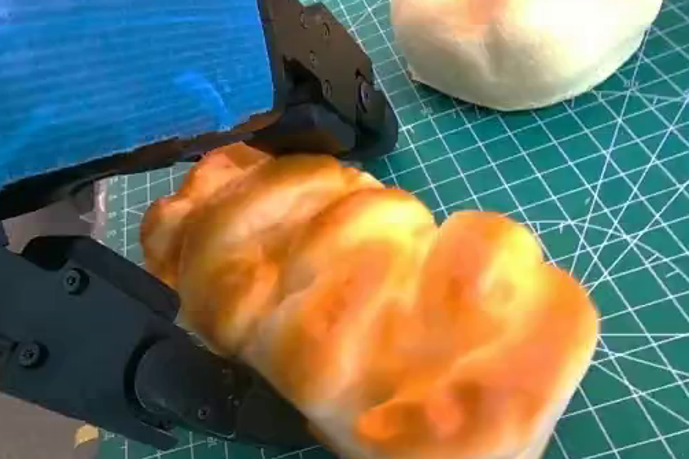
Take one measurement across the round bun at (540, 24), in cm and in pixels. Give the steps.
Real size ≈ 7.5 cm
Edge pixels: (391, 24), (651, 24)
Apparent size = 651 − 391 = 260 px
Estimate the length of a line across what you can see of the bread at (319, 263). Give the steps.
Real size ≈ 9.8 cm
Edge pixels: (188, 174), (554, 424)
Apparent size = √((554 − 188)² + (424 − 174)²) = 443 px
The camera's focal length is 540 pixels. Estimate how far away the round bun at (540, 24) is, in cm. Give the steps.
Distance = focal length × real size ÷ apparent size = 540 × 7.5 ÷ 260 = 15.6 cm
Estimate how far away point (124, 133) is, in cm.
6.2
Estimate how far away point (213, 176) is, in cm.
13.3
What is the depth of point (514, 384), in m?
0.09
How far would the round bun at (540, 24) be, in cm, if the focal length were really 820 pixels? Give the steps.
Distance = focal length × real size ÷ apparent size = 820 × 7.5 ÷ 260 = 23.7 cm
